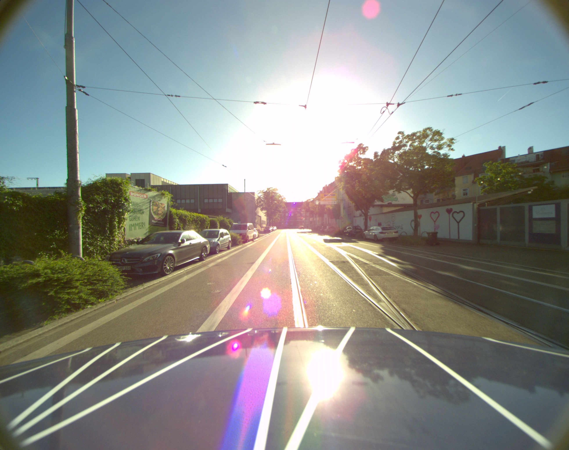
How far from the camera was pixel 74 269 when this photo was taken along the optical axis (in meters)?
4.47

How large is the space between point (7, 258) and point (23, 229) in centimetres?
84

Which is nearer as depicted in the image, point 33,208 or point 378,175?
point 33,208

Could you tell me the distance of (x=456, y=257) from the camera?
9930 mm

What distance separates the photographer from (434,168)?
1315cm

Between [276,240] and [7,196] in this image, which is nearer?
[7,196]

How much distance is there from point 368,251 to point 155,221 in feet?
42.3

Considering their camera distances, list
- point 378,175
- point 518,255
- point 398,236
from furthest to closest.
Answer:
point 398,236 > point 378,175 > point 518,255

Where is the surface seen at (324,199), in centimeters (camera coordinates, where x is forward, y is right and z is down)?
(3589, 705, -495)

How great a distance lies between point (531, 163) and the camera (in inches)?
1725

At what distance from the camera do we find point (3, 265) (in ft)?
17.8

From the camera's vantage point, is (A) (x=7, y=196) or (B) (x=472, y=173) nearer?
(A) (x=7, y=196)

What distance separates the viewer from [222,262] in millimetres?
9643

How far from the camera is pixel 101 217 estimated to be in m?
8.19

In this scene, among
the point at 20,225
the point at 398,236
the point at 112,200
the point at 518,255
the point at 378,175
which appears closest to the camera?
the point at 20,225

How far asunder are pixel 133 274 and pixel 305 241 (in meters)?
15.0

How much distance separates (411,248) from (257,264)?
11144mm

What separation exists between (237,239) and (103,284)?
12526 mm

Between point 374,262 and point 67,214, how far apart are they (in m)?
11.7

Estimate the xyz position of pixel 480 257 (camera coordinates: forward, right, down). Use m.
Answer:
(9.57, 9.35, 1.45)

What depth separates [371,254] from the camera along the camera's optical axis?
11.0 meters

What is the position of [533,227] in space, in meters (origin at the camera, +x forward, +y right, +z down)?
(10.06, 12.46, -0.01)

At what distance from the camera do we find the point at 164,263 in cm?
643
